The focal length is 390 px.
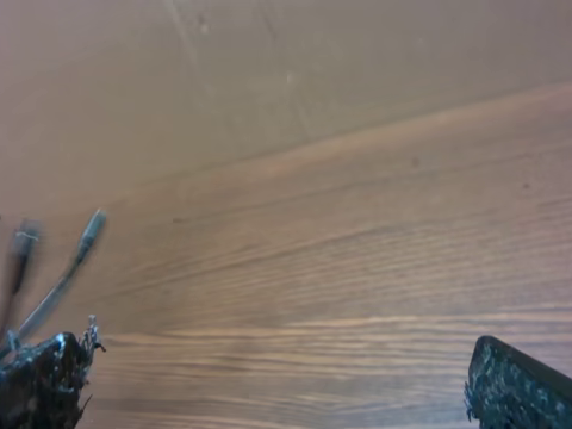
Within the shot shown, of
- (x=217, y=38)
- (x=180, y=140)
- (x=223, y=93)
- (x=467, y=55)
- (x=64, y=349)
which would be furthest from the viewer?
(x=180, y=140)

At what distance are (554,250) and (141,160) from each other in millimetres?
682

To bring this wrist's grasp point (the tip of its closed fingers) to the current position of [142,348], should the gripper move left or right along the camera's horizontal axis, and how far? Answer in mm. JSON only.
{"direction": "left", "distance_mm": 145}

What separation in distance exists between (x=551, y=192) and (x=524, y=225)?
53 mm

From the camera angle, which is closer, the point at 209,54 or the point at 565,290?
the point at 565,290

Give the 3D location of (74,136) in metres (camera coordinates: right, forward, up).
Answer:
(-0.415, 0.751, 0.153)

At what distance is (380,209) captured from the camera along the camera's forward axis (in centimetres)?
43.7

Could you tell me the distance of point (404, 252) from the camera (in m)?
0.370

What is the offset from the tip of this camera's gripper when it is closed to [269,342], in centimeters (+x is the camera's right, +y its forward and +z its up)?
(-1.3, 24.5, -7.8)

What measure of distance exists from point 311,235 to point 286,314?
112 millimetres

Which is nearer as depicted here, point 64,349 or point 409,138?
point 64,349

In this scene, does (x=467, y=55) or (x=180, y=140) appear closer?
(x=467, y=55)

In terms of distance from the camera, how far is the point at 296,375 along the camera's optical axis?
0.304 meters

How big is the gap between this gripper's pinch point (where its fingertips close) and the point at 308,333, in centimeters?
24.9

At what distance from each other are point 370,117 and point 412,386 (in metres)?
0.444

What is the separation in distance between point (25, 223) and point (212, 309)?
0.680 m

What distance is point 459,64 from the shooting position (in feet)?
1.780

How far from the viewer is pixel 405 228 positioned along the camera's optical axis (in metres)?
0.396

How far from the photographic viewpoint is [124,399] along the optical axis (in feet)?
1.134

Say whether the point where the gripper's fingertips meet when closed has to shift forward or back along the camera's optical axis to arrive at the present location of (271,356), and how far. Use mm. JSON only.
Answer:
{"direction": "forward", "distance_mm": 232}

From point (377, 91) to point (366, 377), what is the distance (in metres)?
0.440

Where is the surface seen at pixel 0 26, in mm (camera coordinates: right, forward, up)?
(-487, 649, 321)

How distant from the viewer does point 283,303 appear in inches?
14.68

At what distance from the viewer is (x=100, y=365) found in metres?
0.393

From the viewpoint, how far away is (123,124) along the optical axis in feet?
2.339

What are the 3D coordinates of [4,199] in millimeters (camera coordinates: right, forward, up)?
(-667, 903, 35)

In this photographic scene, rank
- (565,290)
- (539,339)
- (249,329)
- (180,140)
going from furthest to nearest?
1. (180,140)
2. (249,329)
3. (565,290)
4. (539,339)
